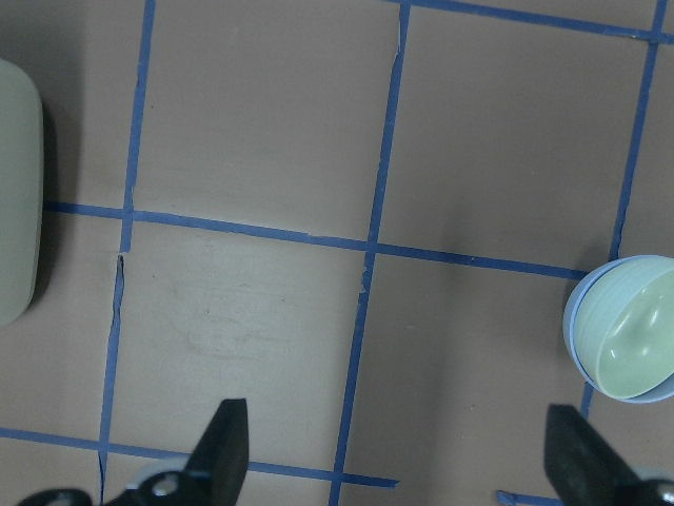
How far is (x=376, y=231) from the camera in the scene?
48.2cm

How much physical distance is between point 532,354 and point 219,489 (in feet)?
1.444

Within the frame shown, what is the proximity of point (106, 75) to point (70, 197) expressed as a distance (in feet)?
0.404

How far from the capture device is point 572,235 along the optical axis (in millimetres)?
484

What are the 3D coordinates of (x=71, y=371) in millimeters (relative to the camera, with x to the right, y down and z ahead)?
(-272, 118, 493)

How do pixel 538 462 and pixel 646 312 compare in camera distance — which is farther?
pixel 538 462

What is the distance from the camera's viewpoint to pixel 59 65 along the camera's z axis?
46.5cm

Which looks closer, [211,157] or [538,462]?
[211,157]

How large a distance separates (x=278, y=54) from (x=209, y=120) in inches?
3.61

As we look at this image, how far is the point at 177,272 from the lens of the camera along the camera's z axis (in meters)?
0.484

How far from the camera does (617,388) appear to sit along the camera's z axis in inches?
17.28

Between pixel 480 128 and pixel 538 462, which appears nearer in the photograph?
pixel 480 128

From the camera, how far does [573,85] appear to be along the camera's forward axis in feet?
1.542

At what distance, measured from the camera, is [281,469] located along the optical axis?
504 millimetres

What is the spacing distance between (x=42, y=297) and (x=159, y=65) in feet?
0.840

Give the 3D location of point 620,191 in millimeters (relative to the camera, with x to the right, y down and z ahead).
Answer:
(276, -63, 480)

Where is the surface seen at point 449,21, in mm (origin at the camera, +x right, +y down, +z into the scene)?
(104, -222, 464)

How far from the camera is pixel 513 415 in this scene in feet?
1.642

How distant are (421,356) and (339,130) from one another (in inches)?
9.43

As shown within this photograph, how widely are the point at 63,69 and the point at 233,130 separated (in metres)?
0.171

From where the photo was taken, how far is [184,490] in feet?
0.335
